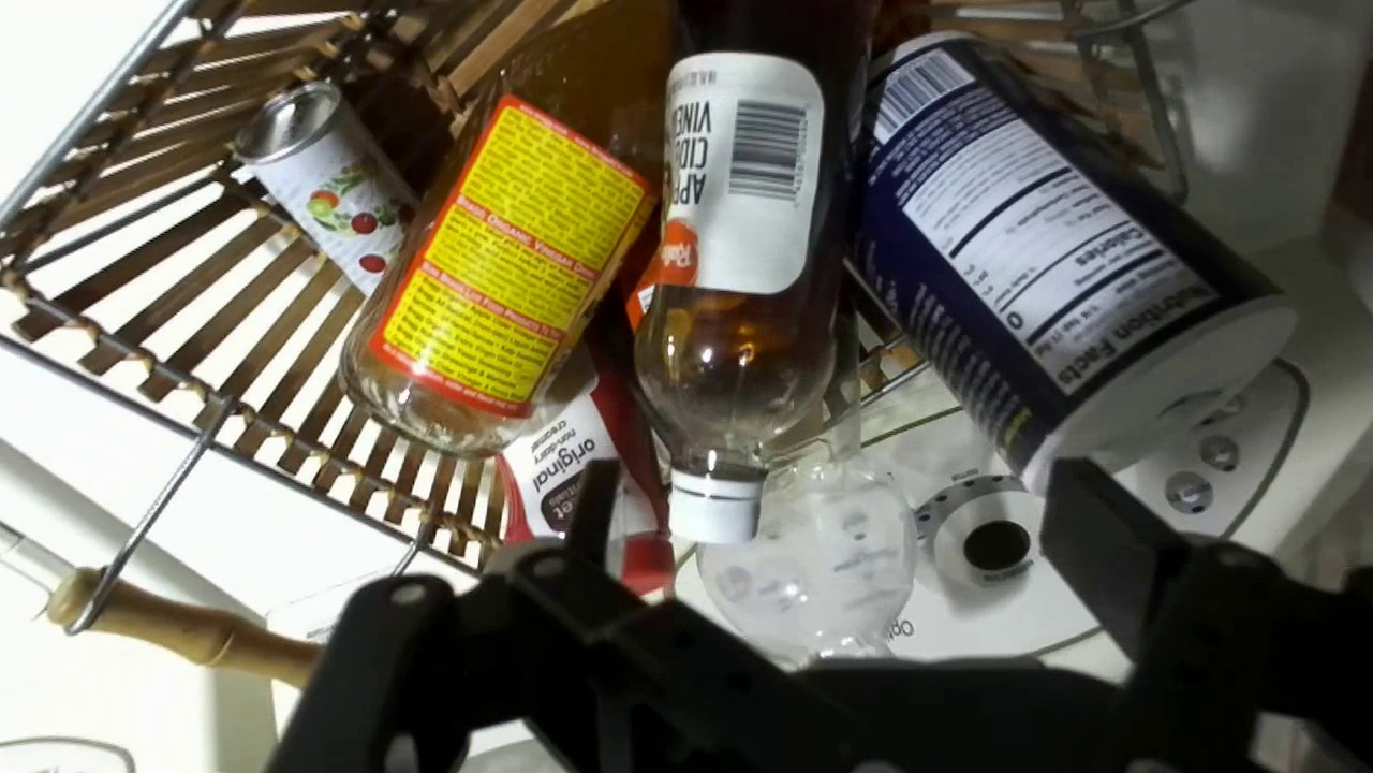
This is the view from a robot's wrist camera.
What's the spatial distance between the small can at (327,189) and the dark blue canister at (1030,214)? No need to be exact. Reply in plain English.
=> 23cm or so.
Quick one: the small can or the brown-liquid bottle at (740,365), which is farther out from the camera? Reply in plain English.
=> The small can is further away.
How far apart, point to point, are the yellow-labelled bottle at (511,268) and the brown-liquid bottle at (740,365)? No need to be exact. Reply in plain English.
=> About 8cm, straight-line.
What distance is the yellow-labelled bottle at (511,268) from the camera at? No need to be exact. Reply in plain English.
=> Somewhere near 25cm.
